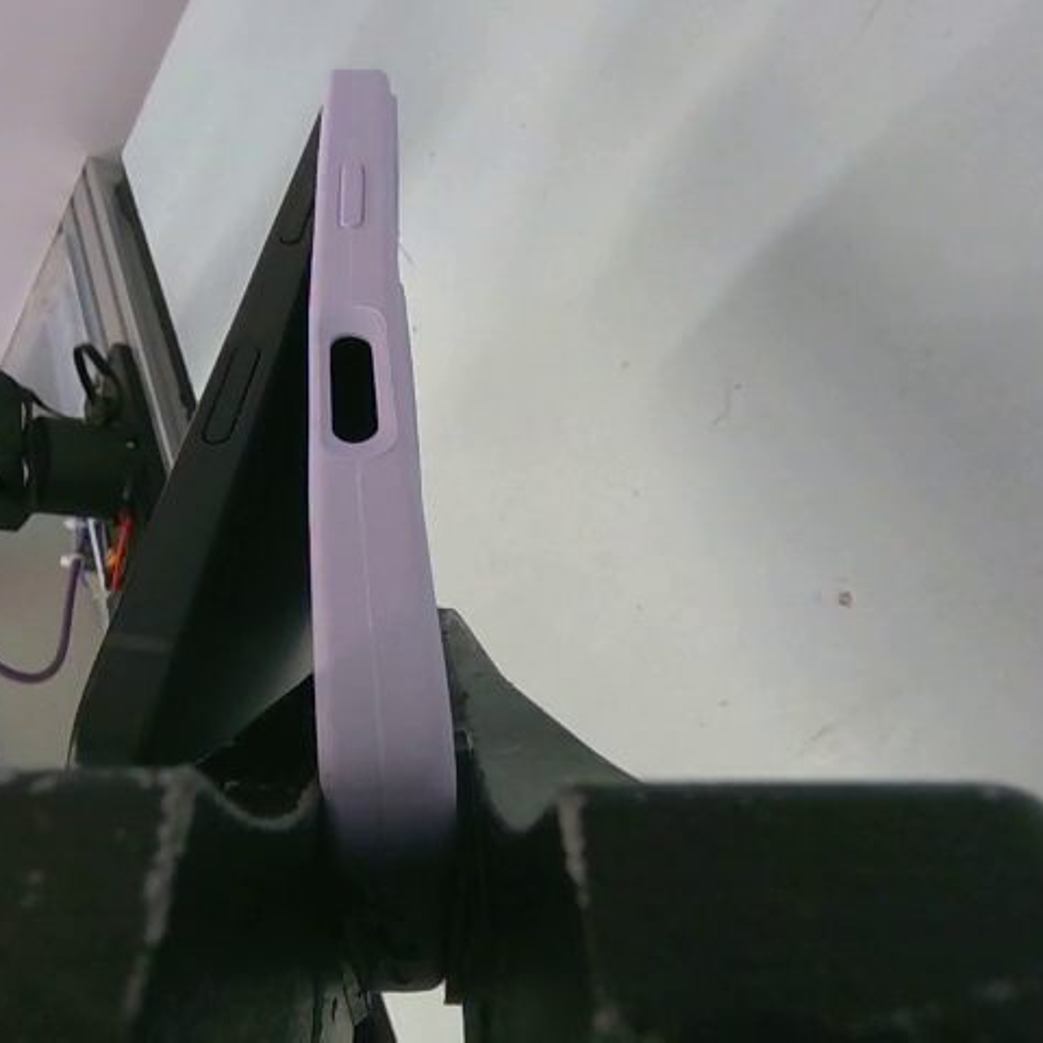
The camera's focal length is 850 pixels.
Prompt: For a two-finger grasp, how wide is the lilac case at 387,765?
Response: 12 mm or so.

